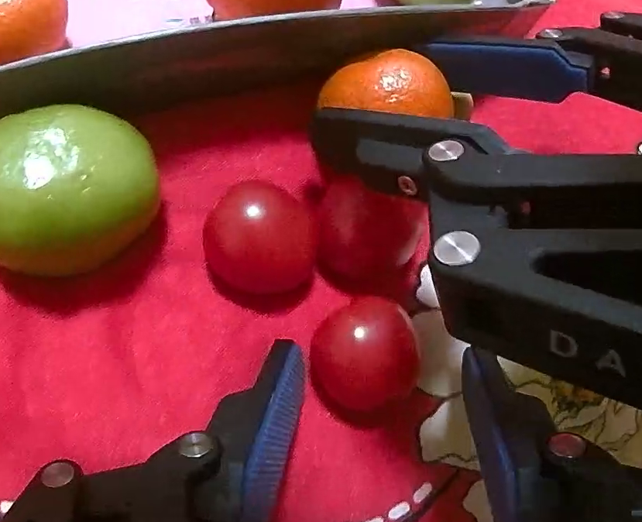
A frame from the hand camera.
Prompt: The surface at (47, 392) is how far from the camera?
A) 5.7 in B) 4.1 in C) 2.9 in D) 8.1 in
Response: B) 4.1 in

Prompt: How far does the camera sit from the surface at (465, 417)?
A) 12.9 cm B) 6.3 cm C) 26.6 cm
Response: A) 12.9 cm

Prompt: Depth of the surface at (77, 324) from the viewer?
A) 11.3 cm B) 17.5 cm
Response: A) 11.3 cm

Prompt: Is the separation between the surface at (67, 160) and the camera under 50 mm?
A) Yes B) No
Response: B) No

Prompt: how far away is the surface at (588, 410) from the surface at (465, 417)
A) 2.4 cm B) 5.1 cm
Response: B) 5.1 cm

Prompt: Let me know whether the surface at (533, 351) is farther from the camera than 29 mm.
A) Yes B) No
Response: A) Yes

